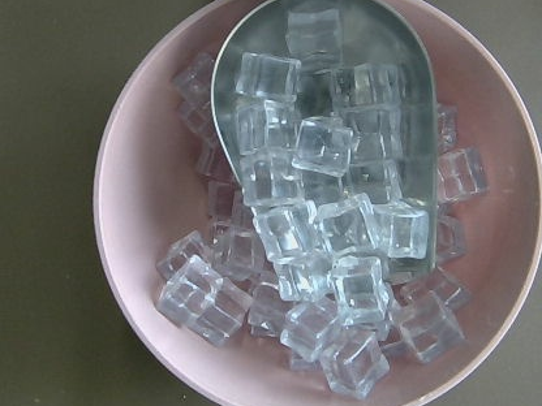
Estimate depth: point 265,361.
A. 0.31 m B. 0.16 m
A
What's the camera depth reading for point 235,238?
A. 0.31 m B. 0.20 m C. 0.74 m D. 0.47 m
A
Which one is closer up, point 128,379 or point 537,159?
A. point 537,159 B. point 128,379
A
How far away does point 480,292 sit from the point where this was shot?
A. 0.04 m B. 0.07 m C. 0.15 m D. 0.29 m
D
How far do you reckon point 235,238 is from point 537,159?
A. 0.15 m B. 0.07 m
A
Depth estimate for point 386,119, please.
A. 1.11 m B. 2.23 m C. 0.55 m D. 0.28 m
D
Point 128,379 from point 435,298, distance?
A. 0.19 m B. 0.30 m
A
